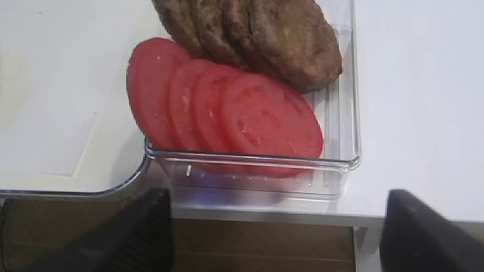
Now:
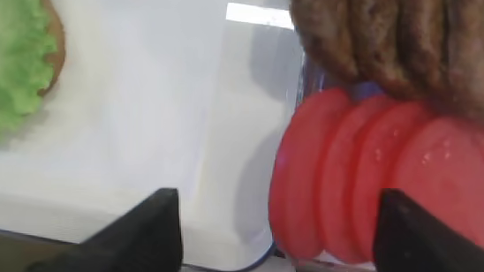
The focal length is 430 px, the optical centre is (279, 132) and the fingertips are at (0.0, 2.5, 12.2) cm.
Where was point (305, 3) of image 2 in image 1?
out of view
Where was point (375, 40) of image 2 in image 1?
[206, 17]
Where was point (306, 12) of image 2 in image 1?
out of view
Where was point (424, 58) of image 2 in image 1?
[236, 27]
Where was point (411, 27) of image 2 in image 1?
[227, 14]
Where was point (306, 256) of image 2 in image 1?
[165, 147]
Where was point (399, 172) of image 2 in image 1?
[230, 97]
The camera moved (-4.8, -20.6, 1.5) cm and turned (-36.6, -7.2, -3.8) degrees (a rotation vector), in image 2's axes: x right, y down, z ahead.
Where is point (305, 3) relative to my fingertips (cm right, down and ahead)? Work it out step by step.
In image 1: out of view, so can't triangulate
Estimated depth ≈ 16.6 cm
Right of the camera = (x - centre x) × depth / focal length = (305 - 279) × 16.6 / 430 = 1.0 cm
Down from the camera = (y - centre y) × depth / focal length = (3 - 132) × 16.6 / 430 = -5.0 cm
Offset = (right, down, depth) - fingertips = (1.0, -5.0, 16.6) - (0.0, 2.5, 12.2) = (1.0, -7.5, 4.4) cm
Would closing now pinch that exact spot? no
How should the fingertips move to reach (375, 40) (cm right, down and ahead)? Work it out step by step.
In image 1: (206, 17)
Lens distortion: small
Without the rotation = (206, 17) rotated by (36.6, 7.2, 3.8) degrees = (263, -410)
Disparity in y = -410 - 40 = -450 px
Pixels from centre = -410 - 132 = -542 px
Depth = (focal length × move down - pixels from centre × move ahead) / disparity = (430 × (-20.6) - (-542) × 1.5) / (-450) = (-8858 - (-813)) / (-450) = -8045 / (-450) = 17.9 cm
Right of the camera = (x - centre x) × depth / focal length = (375 - 279) × 17.9 / 430 = 4.0 cm
Down from the camera = (y - centre y) × depth / focal length = (40 - 132) × 17.9 / 430 = -3.8 cm
Offset = (right, down, depth) - fingertips = (4.0, -3.8, 17.9) - (0.0, 2.5, 12.2) = (4.0, -6.3, 5.7) cm
Would closing now pinch that exact spot? no
